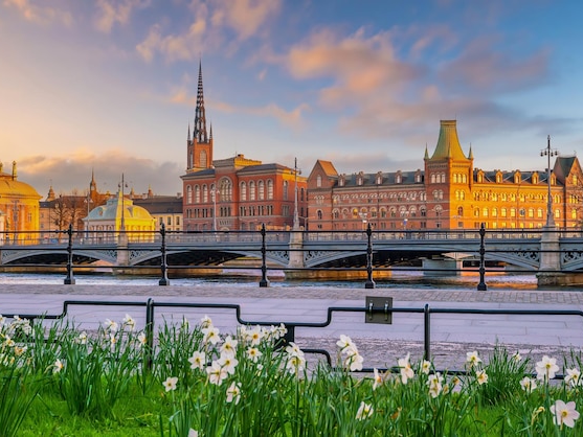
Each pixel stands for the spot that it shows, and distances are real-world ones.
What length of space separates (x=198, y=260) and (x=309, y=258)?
11.6 meters

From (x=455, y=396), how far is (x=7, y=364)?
7.56 feet

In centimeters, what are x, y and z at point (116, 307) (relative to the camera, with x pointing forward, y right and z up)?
(987, -230, -118)

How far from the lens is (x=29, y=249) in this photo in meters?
34.4

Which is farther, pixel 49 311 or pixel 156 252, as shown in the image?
pixel 156 252

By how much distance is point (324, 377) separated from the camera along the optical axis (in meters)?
3.40

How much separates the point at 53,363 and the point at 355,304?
6.00 m

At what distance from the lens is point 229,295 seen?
37.4ft

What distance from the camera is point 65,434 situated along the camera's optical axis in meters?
3.66

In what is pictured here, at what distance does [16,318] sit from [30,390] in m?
1.39

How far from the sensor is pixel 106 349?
4.13 m

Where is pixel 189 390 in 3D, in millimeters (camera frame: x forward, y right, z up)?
(2881, -390, -662)

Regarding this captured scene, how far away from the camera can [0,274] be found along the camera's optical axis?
4765 centimetres

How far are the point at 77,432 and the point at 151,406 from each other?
531 mm

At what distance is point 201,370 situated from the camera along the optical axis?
3.58 metres

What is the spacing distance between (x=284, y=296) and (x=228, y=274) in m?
44.4

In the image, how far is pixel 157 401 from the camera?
420 cm

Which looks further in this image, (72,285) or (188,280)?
(188,280)

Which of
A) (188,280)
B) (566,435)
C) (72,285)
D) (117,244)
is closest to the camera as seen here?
(566,435)

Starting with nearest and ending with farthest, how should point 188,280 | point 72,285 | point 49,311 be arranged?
1. point 49,311
2. point 72,285
3. point 188,280

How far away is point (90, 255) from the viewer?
42.3m

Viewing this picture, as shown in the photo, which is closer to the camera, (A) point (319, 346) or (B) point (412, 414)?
(B) point (412, 414)

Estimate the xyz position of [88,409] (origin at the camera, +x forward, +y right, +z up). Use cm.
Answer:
(388, -105, -99)
